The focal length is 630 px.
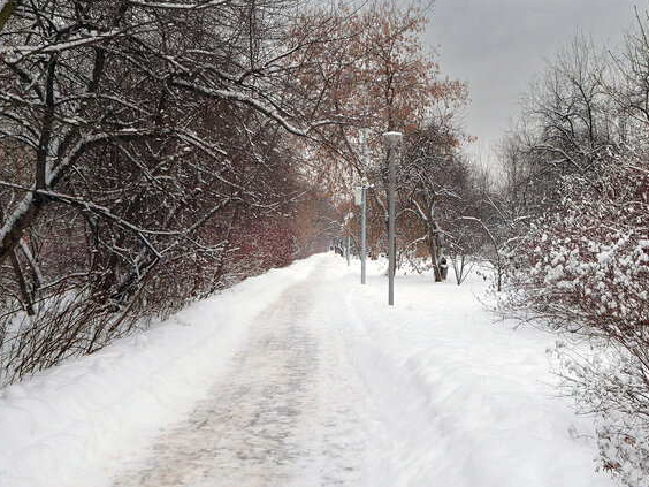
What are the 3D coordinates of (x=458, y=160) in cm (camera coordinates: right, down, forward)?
(627, -389, 2872)

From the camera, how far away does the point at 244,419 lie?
7.51 meters

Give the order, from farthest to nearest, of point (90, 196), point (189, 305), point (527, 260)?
point (189, 305), point (527, 260), point (90, 196)

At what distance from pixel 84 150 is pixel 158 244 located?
3.59m

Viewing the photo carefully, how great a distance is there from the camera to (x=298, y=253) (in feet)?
217

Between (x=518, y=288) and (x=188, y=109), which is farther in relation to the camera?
(x=518, y=288)

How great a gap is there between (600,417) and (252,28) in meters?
6.21

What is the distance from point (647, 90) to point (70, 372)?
9.03 m

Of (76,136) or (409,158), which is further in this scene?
(409,158)

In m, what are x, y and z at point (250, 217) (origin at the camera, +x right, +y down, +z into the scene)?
(-2.03, -0.82, 18.48)

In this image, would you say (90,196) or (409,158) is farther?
(409,158)

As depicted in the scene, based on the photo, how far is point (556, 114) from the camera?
21.0m

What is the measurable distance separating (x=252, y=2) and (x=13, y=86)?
4.20 meters

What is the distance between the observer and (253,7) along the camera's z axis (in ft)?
25.3

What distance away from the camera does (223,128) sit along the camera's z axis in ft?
31.9

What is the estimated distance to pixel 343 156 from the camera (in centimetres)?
875

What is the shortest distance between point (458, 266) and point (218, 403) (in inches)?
836

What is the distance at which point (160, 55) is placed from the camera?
7708 millimetres

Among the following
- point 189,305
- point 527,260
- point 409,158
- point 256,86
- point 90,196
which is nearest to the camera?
point 256,86

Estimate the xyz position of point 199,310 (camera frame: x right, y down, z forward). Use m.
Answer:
(-2.81, 1.47, 15.50)

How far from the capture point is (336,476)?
558 centimetres

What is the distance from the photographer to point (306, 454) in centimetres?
620

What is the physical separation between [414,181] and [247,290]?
7.89 metres
